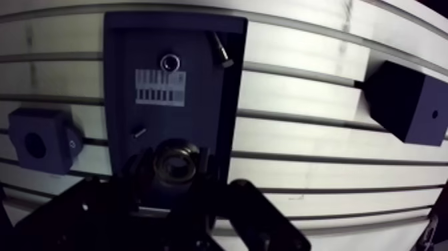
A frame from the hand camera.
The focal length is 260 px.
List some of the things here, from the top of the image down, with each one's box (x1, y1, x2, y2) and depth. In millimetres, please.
- small metal pin: [213, 32, 234, 68]; 221 mm
- dark rectangular block: [361, 61, 448, 146]; 203 mm
- dark rectangular block: [9, 108, 83, 174]; 243 mm
- metal bearing ring: [153, 140, 199, 184]; 179 mm

